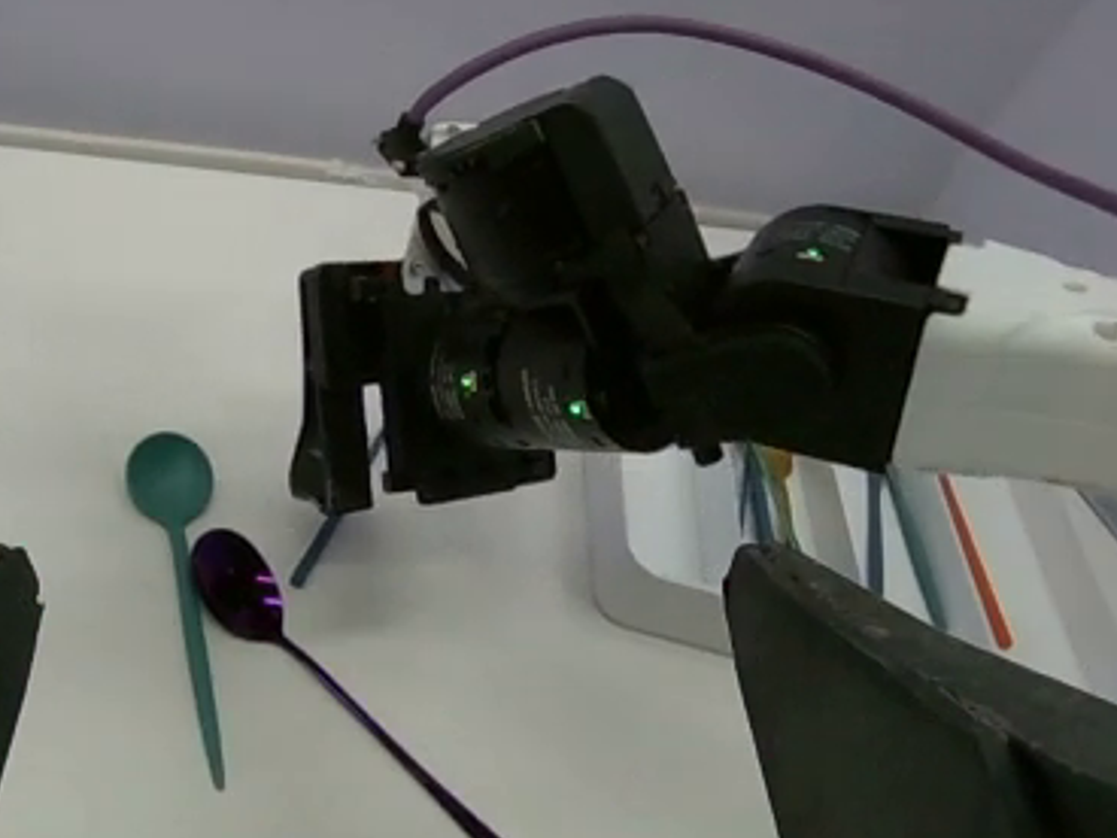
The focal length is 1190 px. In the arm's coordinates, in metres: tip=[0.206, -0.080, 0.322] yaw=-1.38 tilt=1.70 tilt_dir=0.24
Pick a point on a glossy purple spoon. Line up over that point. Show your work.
Glossy purple spoon: at (238, 584)
Spot straight below the gripper: below the picture
Error right in the picture ~ 0.025 m
Error up in the picture ~ 0.239 m
Picture right, in the arm's axes = (cos(yaw), sin(yaw)) = (cos(-1.38), sin(-1.38)) = (0.190, -0.982)
Picture up, in the arm's axes = (-sin(yaw), cos(yaw)) = (0.982, 0.190)
Move = error right * picture right + error up * picture up = 0.025 * (0.190, -0.982) + 0.239 * (0.982, 0.190) = (0.239, 0.021) m
New position = tip + move = (0.206, -0.080) + (0.239, 0.021) = (0.445, -0.059) m
Length of the move = sqrt(0.239**2 + 0.021**2) = 0.240 m
Lined up before the move (within 0.02 m)? 0.240 >= 0.02, so no
